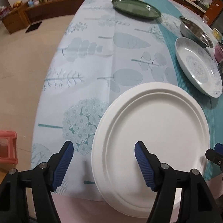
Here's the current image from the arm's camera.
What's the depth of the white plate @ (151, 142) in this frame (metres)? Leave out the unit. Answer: 0.154
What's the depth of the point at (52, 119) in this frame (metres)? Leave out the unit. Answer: 0.161
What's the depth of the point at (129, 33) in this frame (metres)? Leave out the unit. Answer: 0.228
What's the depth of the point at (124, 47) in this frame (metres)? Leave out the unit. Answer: 0.211
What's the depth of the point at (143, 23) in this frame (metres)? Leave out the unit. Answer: 0.250
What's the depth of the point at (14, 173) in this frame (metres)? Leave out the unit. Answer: 0.053
